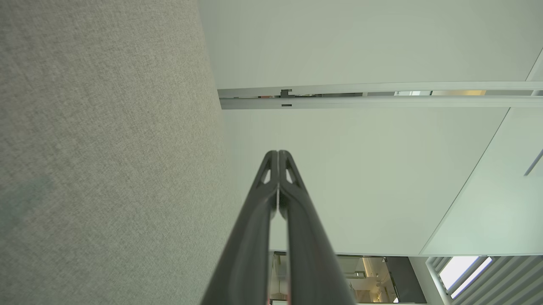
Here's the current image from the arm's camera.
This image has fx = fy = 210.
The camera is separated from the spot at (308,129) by 730mm.
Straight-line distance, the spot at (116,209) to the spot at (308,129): 636mm.
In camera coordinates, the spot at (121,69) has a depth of 163mm.
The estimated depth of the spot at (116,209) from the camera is 158mm.
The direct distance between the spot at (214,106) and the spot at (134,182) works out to 206mm.
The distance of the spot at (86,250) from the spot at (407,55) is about 763mm.
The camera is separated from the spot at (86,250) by 135mm.
